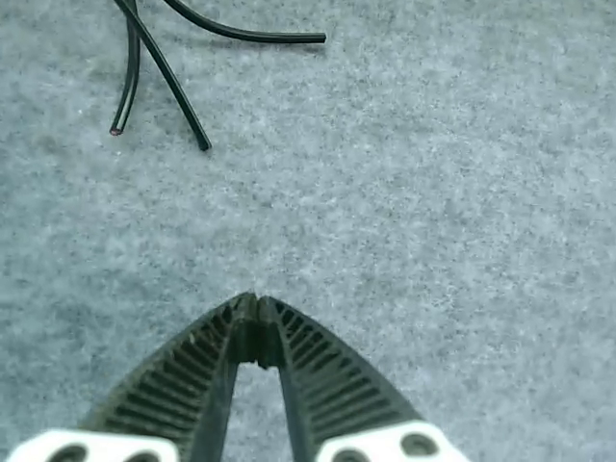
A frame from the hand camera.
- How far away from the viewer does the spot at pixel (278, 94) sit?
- 19.3 centimetres
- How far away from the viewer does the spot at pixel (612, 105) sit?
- 22.0 centimetres
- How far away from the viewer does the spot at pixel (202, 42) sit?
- 19.7 centimetres
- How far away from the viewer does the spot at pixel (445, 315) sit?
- 17.1 centimetres
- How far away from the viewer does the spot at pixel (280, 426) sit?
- 15.0 centimetres
